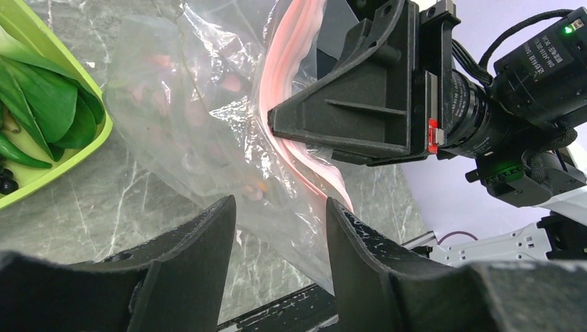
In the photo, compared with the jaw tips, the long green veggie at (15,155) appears higher.
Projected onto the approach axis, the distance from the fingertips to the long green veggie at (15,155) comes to 14.7 centimetres.
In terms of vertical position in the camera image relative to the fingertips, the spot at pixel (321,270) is further down.
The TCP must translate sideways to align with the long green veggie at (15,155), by 32.2 centimetres left.
